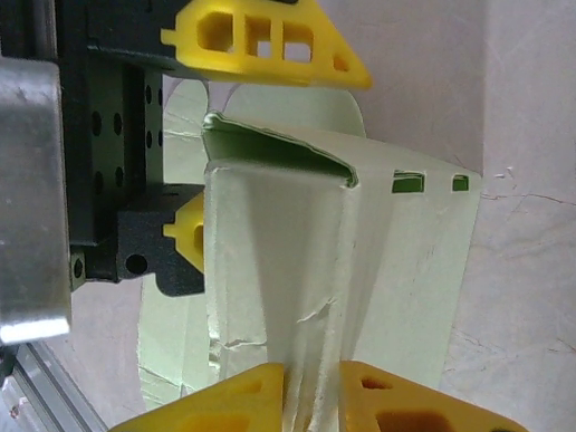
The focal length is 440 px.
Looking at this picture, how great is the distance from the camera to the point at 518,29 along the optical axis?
148 millimetres

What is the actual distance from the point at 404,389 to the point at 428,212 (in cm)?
5.8

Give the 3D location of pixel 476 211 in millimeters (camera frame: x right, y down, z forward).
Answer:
(70, -2, 159)

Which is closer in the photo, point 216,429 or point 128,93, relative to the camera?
point 216,429

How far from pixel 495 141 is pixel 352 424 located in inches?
4.93

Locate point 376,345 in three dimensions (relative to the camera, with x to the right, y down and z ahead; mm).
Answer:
(22, 32, 107)

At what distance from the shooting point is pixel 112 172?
0.419 feet

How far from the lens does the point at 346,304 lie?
88mm

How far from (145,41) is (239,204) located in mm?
53

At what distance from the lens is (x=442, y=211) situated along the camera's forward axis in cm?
13.0

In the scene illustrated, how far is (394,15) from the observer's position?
17.4 cm

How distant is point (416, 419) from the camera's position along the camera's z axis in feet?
0.229

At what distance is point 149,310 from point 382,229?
0.706ft

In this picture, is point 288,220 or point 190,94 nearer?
point 288,220

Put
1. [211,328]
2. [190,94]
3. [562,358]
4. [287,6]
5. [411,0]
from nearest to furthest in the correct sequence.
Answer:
[211,328]
[287,6]
[562,358]
[411,0]
[190,94]

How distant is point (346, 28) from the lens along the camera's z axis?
18.6 centimetres

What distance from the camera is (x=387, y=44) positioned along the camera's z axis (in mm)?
176

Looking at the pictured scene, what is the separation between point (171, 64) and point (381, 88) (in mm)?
89

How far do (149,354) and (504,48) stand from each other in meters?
0.252

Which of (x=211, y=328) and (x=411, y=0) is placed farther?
(x=411, y=0)

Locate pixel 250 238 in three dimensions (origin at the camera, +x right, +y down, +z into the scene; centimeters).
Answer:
(-0.8, 0.5, 9.4)

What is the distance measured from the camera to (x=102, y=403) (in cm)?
31.2

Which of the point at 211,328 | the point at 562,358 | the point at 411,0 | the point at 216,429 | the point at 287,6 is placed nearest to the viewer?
the point at 216,429
